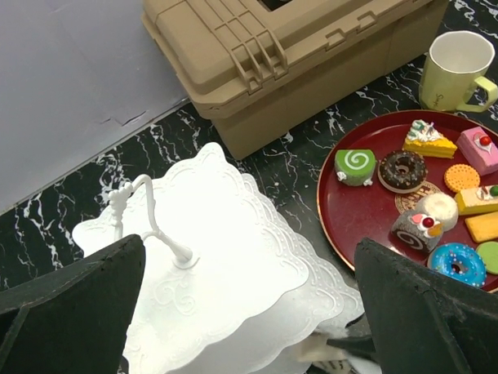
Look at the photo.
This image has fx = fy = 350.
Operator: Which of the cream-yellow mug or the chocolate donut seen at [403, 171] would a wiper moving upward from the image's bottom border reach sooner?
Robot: the chocolate donut
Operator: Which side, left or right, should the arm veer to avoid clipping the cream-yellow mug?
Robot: left
